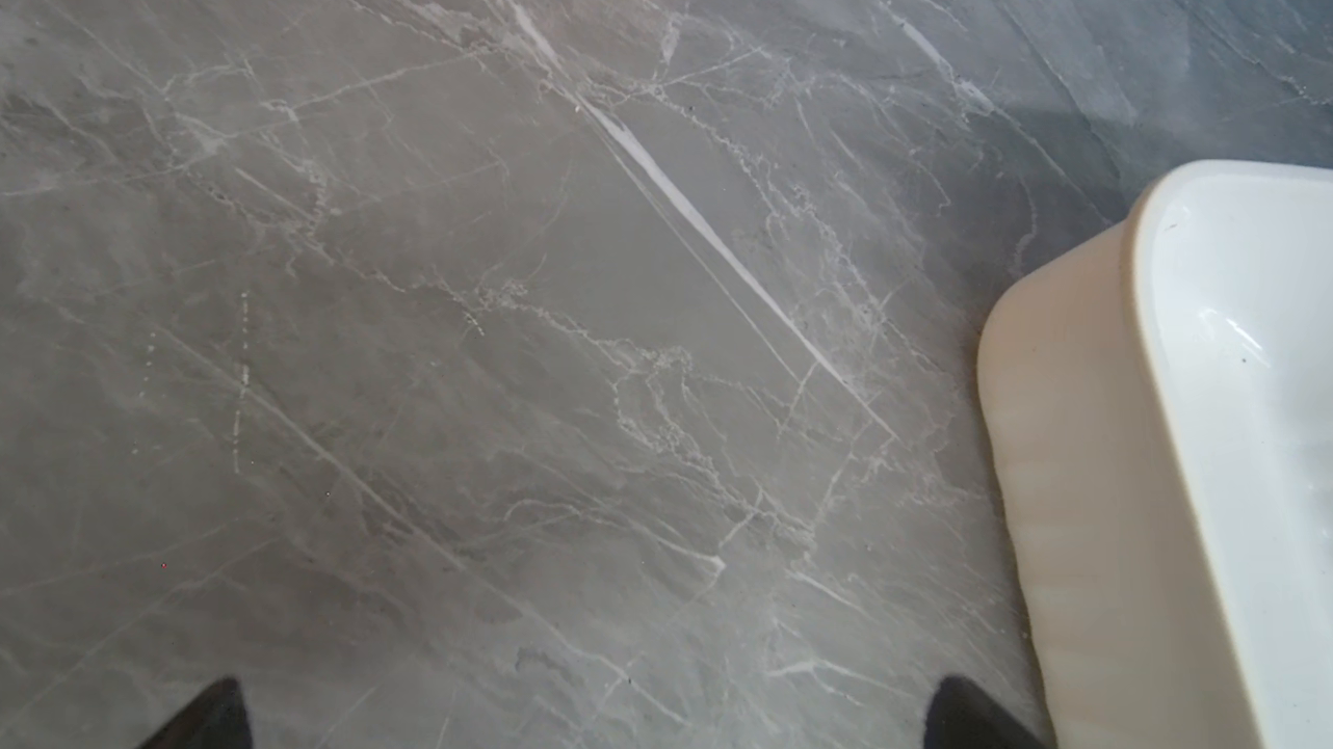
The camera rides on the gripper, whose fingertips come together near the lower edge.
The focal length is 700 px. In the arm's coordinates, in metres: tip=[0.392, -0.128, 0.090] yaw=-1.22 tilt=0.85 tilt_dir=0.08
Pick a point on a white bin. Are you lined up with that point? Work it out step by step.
White bin: pixel (1314, 522)
Spot straight below the gripper: (498, 669)
Gap right in the picture: about 0.293 m
Gap up in the picture: about 0.035 m
Picture right, in the arm's axes = (cos(yaw), sin(yaw)) = (cos(-1.22), sin(-1.22)) = (0.344, -0.939)
Picture up, in the arm's axes = (-sin(yaw), cos(yaw)) = (0.939, 0.344)
Move = gap right * picture right + gap up * picture up = 0.293 * (0.344, -0.939) + 0.035 * (0.939, 0.344) = (0.134, -0.263) m
Target = tip + move = (0.392, -0.128) + (0.134, -0.263) = (0.526, -0.391) m
Distance to move = sqrt(0.134^2 + (-0.263)^2) = 0.295 m
Lined up (within 0.02 m)? 0.295 >= 0.02, so no
